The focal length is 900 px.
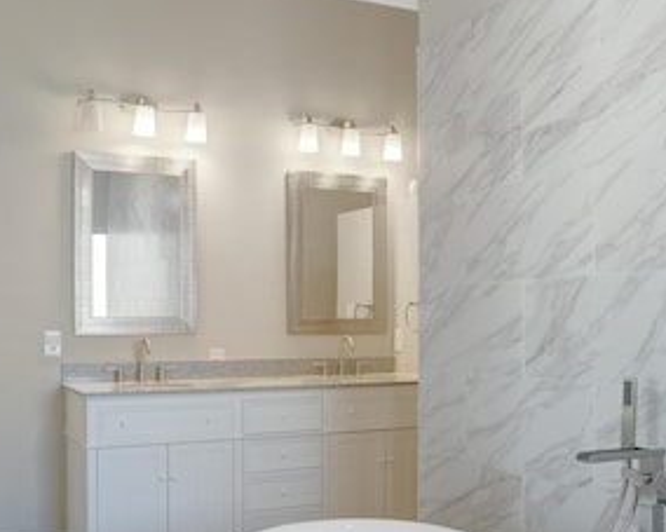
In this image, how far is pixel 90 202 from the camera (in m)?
4.21

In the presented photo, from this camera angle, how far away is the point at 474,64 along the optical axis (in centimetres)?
301

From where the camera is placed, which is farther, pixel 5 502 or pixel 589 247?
pixel 5 502

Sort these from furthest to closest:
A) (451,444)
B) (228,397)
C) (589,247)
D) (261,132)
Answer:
(261,132) > (228,397) > (451,444) > (589,247)

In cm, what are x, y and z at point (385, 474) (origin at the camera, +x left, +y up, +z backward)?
(-25, -100, -427)

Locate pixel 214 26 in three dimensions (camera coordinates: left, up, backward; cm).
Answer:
(59, 119, -458)

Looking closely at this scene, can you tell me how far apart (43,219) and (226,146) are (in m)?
0.98

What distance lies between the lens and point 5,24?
4.15 meters

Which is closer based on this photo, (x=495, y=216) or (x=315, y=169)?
(x=495, y=216)

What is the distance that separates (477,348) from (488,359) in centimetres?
7

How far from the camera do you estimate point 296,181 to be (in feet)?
15.4

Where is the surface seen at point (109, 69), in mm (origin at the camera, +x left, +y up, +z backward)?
(1060, 927, -4342)

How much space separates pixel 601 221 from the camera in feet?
8.09

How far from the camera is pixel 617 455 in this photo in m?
2.11

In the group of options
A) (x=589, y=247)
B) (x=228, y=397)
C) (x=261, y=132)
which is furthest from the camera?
(x=261, y=132)

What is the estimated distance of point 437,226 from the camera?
10.4 ft

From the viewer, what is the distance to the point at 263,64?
4688 mm

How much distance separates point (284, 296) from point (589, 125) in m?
2.42

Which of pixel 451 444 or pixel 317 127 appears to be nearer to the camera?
pixel 451 444

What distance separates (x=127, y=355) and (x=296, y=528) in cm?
202

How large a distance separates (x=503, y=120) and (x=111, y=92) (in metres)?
2.20

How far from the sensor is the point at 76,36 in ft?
14.0

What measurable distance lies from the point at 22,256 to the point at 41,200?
27cm
